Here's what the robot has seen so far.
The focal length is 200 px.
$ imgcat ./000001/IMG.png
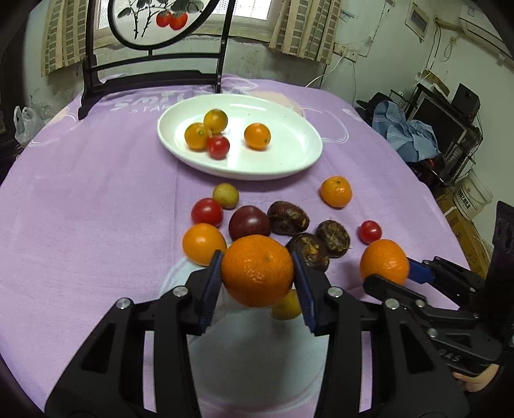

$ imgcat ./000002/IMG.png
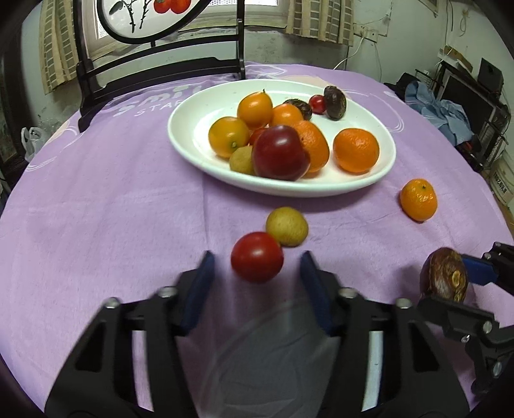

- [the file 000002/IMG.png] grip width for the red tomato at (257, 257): 3 cm
